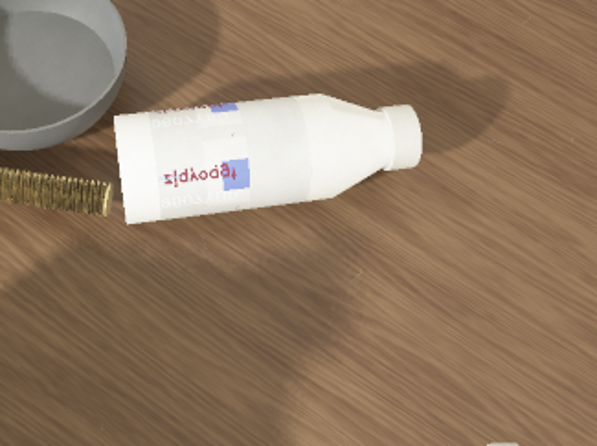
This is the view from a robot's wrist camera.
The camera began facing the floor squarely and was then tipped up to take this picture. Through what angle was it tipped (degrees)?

Approx. 27 degrees

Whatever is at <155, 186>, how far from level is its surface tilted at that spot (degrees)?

Approx. 50 degrees

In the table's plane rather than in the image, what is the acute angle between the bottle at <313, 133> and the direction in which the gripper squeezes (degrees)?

Approx. 8 degrees

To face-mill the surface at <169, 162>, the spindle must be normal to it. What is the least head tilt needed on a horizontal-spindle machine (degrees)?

Approx. 62 degrees

